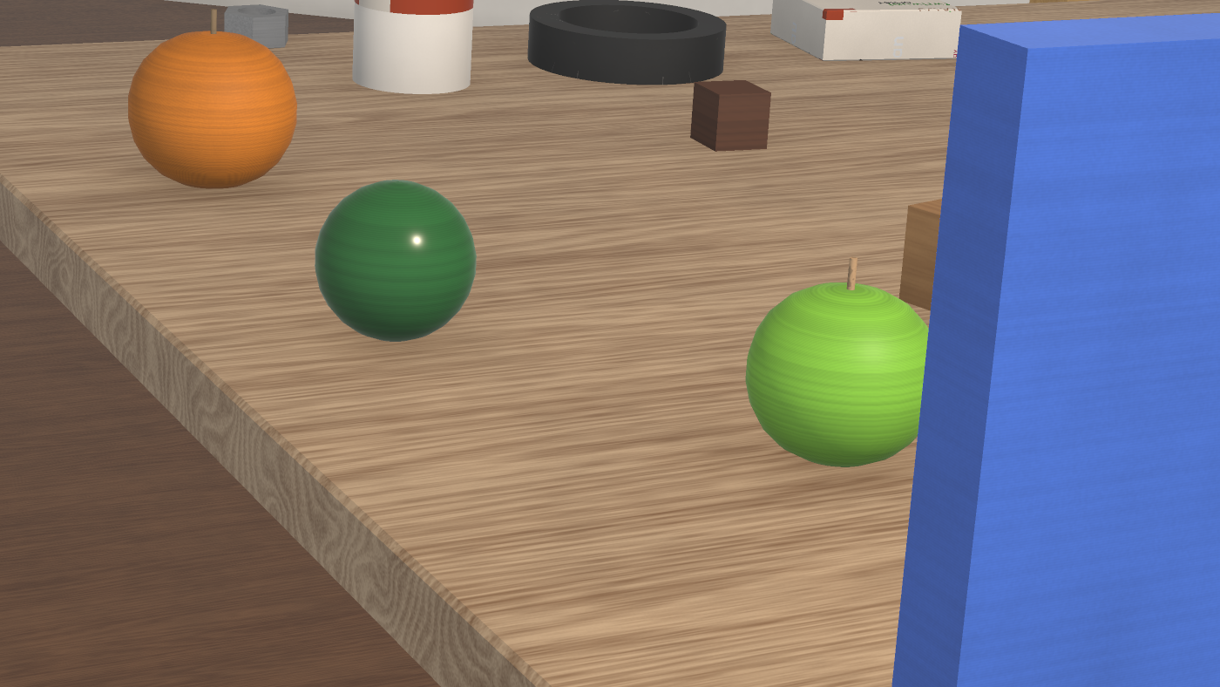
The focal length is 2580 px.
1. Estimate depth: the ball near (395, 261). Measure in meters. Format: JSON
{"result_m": 0.879}
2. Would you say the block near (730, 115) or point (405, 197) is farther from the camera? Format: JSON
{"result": "block near (730, 115)"}
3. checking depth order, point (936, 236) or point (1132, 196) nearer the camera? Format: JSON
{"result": "point (1132, 196)"}
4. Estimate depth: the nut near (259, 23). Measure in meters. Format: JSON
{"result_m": 1.358}
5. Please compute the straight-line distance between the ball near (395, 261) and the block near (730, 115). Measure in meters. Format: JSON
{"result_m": 0.359}
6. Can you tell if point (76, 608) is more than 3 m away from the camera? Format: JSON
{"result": false}
